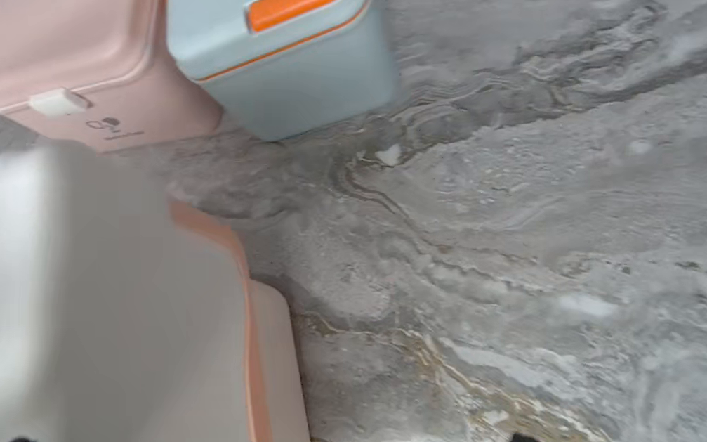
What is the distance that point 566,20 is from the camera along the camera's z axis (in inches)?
16.47

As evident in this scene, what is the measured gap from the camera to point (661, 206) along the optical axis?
14.34 inches

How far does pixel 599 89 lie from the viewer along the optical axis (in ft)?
1.299

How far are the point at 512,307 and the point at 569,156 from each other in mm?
116

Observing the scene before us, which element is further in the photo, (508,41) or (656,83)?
(508,41)

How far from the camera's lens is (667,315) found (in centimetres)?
34.7

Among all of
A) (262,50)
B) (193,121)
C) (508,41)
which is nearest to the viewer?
(262,50)

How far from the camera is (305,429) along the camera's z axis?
0.378 m

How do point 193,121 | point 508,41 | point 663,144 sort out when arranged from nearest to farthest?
point 663,144 → point 508,41 → point 193,121

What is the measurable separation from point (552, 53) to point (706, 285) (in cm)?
19.1

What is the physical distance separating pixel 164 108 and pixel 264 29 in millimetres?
176

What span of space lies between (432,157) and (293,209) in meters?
0.131

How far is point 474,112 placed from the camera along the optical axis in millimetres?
417

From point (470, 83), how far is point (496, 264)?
148 mm

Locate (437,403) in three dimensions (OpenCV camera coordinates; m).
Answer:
(0.058, 0.124, 0.366)

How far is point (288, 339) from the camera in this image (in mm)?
386

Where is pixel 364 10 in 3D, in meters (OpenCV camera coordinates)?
(0.005, -0.134, 0.320)

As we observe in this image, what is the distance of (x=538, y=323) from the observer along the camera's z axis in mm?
364

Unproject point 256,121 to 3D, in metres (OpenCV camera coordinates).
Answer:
(-0.091, -0.085, 0.419)

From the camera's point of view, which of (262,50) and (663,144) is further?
(663,144)

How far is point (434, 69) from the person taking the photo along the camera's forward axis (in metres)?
0.438

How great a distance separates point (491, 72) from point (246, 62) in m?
0.213
